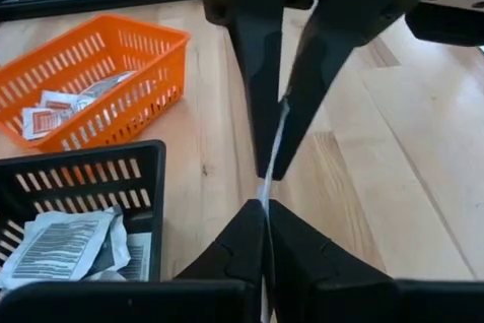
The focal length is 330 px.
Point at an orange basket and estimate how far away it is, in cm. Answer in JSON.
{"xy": [84, 75], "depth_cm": 32.1}
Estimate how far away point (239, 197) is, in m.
0.229
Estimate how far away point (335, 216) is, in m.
0.213
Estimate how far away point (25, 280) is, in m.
0.179
